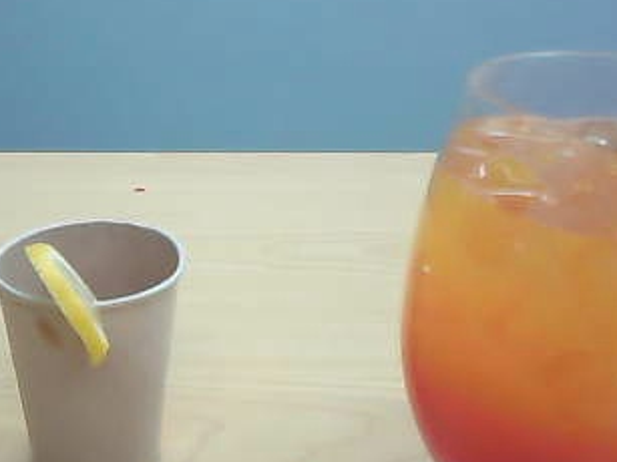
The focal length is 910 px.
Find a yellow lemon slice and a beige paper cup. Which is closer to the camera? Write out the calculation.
Yellow lemon slice: at (67, 302), depth ≈ 30.2 cm
Beige paper cup: at (93, 390), depth ≈ 33.8 cm
Depths: 30.2 < 33.8
Closer to the camera: yellow lemon slice
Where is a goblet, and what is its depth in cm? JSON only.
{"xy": [603, 348], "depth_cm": 16.0}
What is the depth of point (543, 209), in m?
0.16
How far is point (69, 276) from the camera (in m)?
0.31
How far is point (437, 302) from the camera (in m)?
0.18
